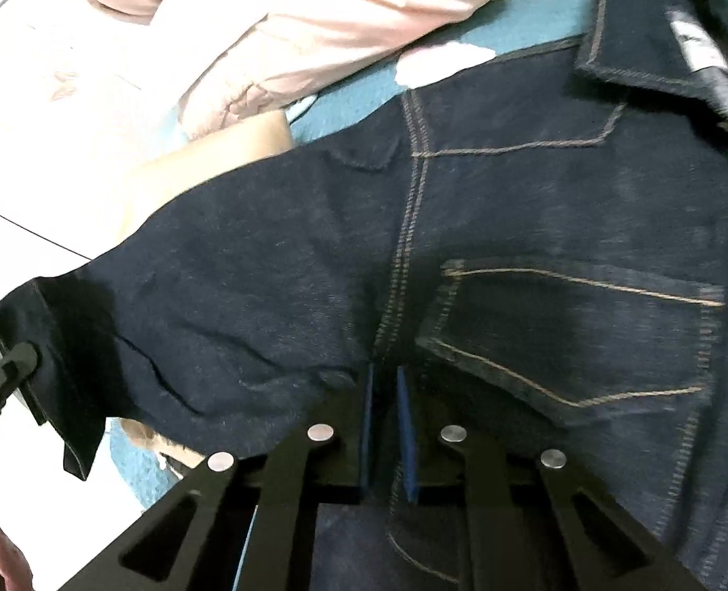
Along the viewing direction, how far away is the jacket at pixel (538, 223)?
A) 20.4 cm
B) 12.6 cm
B

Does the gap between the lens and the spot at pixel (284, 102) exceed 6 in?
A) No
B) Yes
B

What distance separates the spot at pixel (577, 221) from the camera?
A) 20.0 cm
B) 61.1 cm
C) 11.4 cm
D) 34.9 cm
C

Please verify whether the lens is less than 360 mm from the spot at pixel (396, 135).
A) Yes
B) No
A

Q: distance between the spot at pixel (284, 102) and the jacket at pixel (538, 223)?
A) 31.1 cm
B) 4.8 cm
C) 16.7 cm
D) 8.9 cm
A

